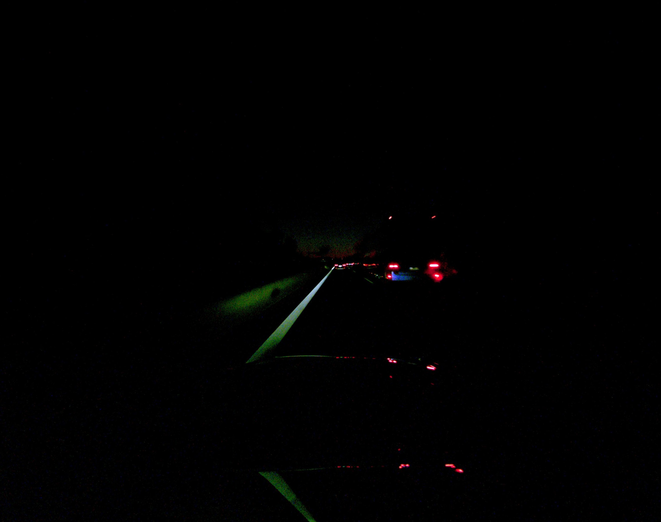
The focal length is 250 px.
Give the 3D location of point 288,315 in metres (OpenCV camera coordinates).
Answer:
(-1.31, 1.54, 6.93)

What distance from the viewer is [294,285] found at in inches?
537

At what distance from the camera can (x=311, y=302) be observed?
898 cm

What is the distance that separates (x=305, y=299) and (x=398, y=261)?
4.94 m

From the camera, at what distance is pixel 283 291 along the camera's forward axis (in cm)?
1102

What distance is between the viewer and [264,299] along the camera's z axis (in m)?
8.39

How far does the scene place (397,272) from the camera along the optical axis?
38.9ft

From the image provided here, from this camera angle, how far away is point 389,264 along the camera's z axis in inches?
520

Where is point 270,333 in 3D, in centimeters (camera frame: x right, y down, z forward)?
(-134, 151, 510)

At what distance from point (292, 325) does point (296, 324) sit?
0.19 meters

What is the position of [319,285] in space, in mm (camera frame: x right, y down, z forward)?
(-974, 1596, 15265)

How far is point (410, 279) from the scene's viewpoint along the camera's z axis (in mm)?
11876

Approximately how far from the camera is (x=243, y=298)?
673cm

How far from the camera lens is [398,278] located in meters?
11.9
